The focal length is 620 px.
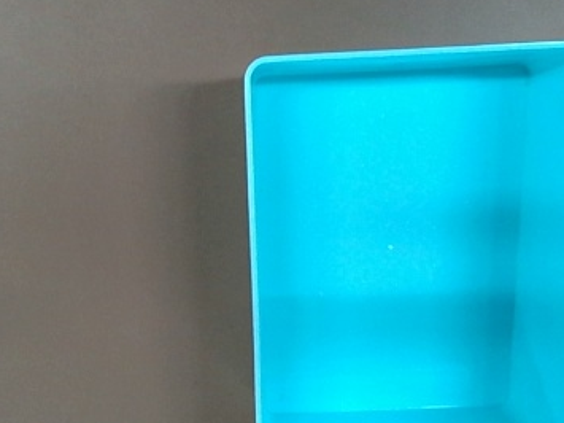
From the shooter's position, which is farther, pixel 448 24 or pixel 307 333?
pixel 307 333

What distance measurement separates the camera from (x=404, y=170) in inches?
20.54

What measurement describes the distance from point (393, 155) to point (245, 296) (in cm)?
17.1

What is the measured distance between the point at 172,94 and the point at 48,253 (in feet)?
0.564

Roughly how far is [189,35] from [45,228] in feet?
0.657

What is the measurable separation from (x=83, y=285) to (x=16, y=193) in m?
0.097

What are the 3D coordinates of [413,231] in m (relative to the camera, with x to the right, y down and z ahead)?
(0.108, 0.017, 0.533)

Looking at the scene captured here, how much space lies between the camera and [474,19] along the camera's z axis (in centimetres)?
50.6

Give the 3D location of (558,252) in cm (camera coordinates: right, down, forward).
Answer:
(20.9, 3.1, 49.9)

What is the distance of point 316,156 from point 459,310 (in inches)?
7.24

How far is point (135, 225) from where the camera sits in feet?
1.672

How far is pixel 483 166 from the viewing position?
528mm

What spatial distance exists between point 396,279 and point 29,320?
0.321m

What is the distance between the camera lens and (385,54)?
1.316ft

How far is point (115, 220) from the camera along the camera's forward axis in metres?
0.507

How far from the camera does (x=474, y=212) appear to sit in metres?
0.534

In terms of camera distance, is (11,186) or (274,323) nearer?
(11,186)

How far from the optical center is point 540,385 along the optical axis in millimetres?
520

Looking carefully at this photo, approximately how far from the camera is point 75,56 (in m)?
0.478

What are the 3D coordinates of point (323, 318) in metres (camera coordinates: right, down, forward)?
(0.034, 0.093, 0.540)
